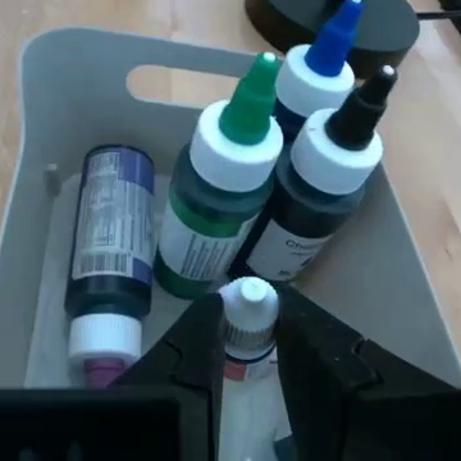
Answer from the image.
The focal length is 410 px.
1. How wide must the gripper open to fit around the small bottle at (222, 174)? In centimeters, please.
3.2 centimeters
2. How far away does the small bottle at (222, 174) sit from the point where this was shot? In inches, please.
4.9 inches
